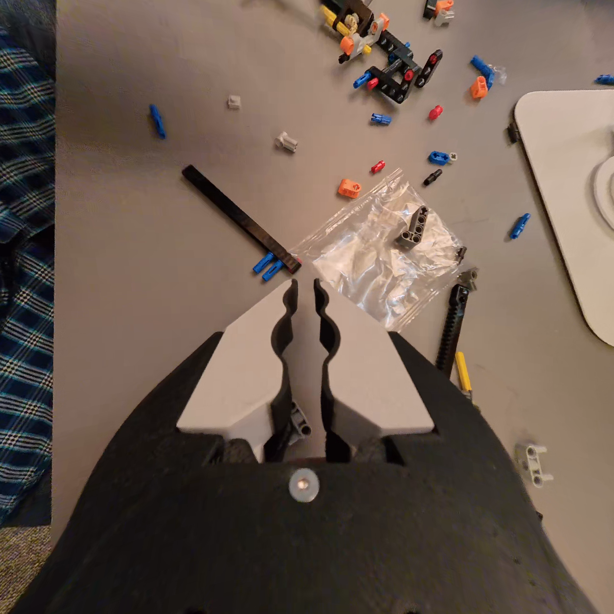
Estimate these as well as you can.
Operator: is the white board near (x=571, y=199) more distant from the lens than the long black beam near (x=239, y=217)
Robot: yes
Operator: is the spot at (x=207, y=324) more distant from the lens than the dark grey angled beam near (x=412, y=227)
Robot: no
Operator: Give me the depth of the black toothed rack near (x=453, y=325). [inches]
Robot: 6.8 in
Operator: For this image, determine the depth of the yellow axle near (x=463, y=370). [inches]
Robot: 6.7 in
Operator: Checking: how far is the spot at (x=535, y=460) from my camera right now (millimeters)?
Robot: 162 mm
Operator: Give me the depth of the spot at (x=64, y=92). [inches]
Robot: 7.1 in
